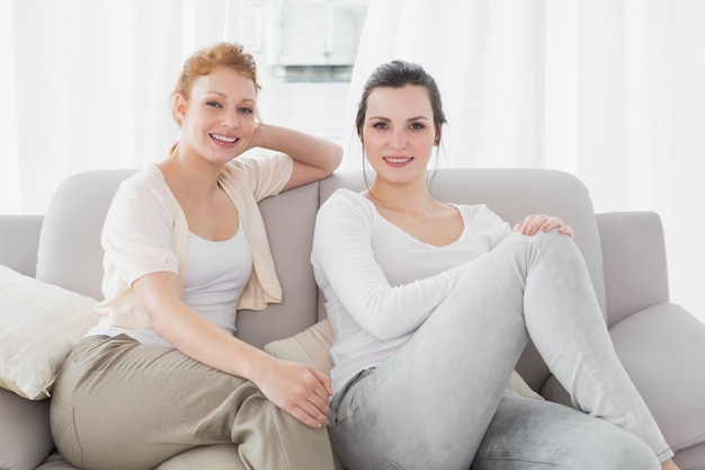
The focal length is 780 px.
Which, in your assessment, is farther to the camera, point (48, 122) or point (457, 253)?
point (48, 122)

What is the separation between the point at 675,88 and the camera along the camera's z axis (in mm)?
2842

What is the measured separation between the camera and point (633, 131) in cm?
287

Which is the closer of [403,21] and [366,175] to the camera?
[366,175]

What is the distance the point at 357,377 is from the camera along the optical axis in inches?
64.1

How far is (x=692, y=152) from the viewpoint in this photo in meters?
2.88

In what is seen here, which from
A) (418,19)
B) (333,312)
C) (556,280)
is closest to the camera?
(556,280)

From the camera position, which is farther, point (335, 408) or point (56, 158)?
point (56, 158)

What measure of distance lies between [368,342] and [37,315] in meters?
0.73

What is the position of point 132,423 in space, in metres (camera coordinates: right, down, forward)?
(-0.40, 0.34, 1.43)

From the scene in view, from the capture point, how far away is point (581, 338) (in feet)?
4.64

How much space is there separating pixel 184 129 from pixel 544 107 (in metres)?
1.42

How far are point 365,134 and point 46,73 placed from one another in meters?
1.35

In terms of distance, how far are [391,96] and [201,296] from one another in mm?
670

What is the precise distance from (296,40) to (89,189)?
1298mm

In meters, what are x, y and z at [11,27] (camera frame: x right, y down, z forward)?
(-1.16, -0.71, 2.66)

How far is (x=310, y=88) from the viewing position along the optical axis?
312 centimetres

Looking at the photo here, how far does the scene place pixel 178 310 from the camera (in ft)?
5.18

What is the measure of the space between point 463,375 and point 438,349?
0.06 meters

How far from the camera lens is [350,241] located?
1.74 meters

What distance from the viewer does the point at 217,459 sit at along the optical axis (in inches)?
53.3

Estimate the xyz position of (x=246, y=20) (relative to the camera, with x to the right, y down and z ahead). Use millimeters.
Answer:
(-415, -834, 3039)

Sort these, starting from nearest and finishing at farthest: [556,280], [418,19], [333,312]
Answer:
1. [556,280]
2. [333,312]
3. [418,19]
